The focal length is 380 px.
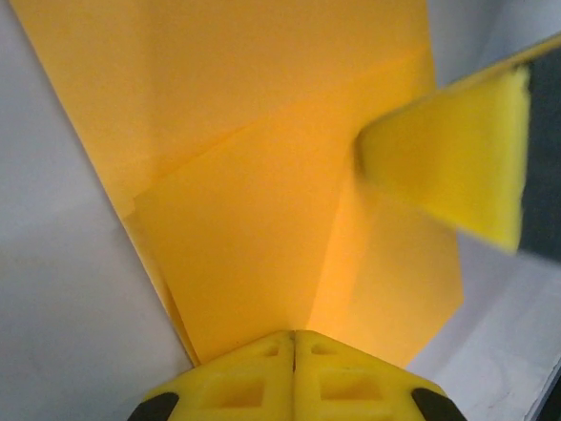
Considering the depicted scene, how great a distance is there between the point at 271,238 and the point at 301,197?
0.012 m

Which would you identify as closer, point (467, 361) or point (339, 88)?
point (339, 88)

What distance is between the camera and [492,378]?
0.581 ft

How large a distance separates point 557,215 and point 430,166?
0.025 m

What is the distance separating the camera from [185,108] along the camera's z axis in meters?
0.070

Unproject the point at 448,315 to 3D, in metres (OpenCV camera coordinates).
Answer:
(0.064, 0.040, 0.141)

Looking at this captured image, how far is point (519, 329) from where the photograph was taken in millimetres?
187

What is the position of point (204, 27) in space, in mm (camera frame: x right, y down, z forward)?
(-14, -34, 70)

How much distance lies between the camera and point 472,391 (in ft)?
0.543

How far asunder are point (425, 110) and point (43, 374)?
87 millimetres

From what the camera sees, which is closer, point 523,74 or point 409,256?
point 523,74

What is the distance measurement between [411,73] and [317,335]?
7.7 centimetres

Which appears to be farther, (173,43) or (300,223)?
(300,223)

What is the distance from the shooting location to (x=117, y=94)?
0.207ft

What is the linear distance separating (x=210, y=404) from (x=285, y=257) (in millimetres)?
36

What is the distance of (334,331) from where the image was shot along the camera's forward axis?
0.104m

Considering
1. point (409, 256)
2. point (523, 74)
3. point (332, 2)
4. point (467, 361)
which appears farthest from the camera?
point (467, 361)

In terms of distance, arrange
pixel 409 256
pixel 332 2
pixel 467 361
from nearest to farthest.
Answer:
pixel 332 2, pixel 409 256, pixel 467 361

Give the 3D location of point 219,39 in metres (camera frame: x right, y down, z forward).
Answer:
(-0.012, -0.033, 0.072)

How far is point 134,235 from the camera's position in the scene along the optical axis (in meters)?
0.068

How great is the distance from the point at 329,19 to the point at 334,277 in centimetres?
6.4

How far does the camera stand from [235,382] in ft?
0.234

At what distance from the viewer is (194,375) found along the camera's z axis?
0.070 meters
